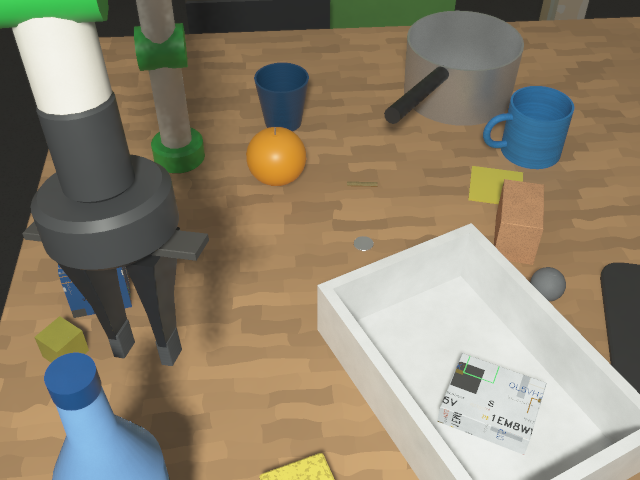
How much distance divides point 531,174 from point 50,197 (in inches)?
29.48

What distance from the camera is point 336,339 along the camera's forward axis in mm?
805

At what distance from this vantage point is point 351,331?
0.757 m

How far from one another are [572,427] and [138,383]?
1.472 ft

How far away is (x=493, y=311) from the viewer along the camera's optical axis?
2.848ft

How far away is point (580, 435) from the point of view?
75.6 cm

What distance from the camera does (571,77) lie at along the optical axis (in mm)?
1215

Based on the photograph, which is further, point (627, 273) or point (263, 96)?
point (263, 96)

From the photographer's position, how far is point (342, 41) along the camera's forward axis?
1291 mm

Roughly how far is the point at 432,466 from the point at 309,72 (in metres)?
0.728

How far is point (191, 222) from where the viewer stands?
0.976m

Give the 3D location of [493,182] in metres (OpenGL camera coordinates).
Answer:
(0.235, 0.078, -1.029)

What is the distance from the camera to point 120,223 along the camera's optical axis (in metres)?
0.430

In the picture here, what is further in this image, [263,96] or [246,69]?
[246,69]

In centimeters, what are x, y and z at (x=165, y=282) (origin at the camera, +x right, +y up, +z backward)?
(-10.0, -2.7, -49.0)

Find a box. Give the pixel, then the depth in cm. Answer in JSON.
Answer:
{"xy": [492, 403], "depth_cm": 75.0}

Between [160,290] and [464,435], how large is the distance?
401 millimetres

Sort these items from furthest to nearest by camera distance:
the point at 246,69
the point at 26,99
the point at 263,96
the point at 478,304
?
1. the point at 26,99
2. the point at 246,69
3. the point at 263,96
4. the point at 478,304
